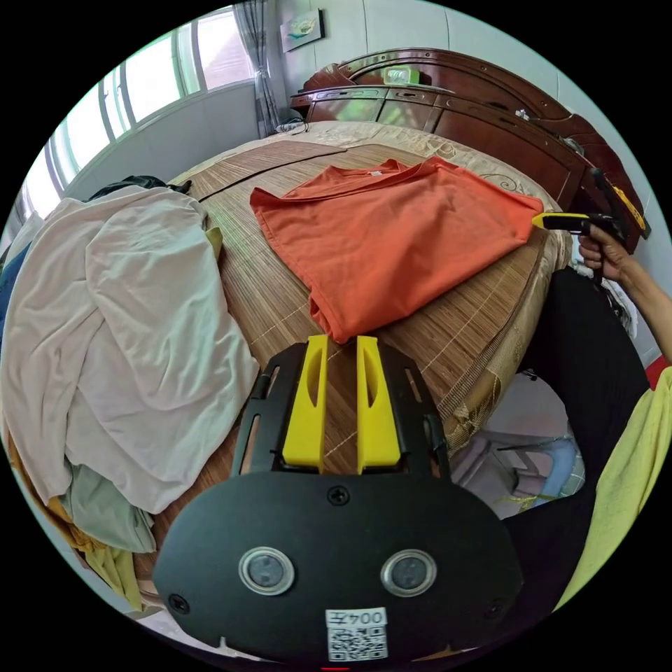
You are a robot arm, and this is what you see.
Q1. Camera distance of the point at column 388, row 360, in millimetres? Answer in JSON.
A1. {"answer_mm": 101}

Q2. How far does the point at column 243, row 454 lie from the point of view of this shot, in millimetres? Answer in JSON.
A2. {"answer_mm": 61}

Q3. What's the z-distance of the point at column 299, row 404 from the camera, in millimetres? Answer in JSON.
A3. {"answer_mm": 79}

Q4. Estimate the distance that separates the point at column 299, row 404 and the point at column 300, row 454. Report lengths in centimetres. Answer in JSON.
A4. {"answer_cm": 2.2}

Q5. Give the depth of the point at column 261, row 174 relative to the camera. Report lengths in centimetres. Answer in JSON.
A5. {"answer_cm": 44.6}

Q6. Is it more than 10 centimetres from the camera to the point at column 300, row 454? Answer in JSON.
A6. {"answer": false}

